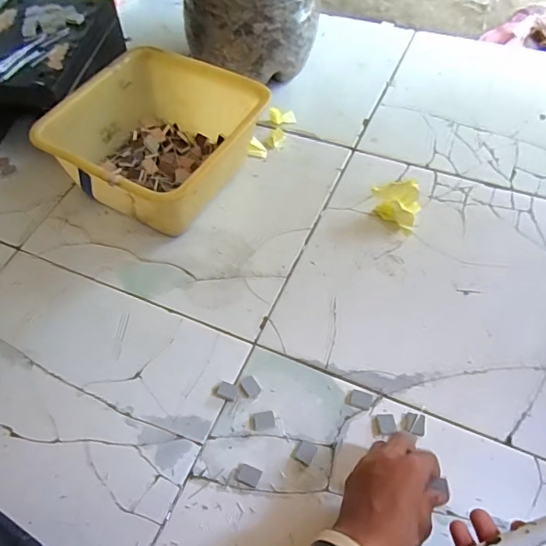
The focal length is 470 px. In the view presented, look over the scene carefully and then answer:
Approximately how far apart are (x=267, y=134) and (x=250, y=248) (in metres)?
0.238

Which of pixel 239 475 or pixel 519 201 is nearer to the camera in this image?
pixel 239 475

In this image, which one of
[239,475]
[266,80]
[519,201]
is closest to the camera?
[239,475]

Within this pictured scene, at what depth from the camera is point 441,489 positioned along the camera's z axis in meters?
0.465

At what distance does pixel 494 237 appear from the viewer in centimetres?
71.0

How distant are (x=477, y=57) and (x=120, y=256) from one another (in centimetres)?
77.0

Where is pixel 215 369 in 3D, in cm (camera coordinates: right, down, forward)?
(-7.4, 12.3, 58.2)

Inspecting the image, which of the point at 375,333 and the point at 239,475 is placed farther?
the point at 375,333

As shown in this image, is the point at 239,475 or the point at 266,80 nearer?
the point at 239,475

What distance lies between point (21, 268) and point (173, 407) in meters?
0.309

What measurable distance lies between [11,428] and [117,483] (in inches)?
5.90

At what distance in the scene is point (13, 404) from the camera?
1.778 feet

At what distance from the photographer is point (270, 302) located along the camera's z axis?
25.34 inches

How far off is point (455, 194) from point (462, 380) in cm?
31.0

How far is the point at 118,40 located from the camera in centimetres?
84.2

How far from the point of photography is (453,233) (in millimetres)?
710

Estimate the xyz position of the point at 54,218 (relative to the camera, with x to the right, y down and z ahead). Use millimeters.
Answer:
(-343, -84, 722)

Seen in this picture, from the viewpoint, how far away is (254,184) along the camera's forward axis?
756 mm

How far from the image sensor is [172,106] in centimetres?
80.2

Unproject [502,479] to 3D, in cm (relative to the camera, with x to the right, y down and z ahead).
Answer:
(24.8, 22.6, 51.9)

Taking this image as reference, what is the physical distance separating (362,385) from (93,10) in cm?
75.1

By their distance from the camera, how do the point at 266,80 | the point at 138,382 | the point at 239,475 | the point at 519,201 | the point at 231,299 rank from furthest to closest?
1. the point at 266,80
2. the point at 519,201
3. the point at 231,299
4. the point at 138,382
5. the point at 239,475

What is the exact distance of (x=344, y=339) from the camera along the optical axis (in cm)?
61.2
